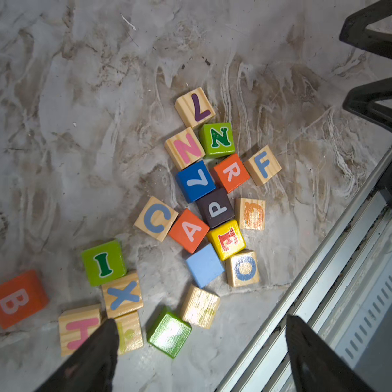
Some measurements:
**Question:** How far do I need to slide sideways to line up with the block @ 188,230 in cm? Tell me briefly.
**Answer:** That's 1.5 cm to the left.

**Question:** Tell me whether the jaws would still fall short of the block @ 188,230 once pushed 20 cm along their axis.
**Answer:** No

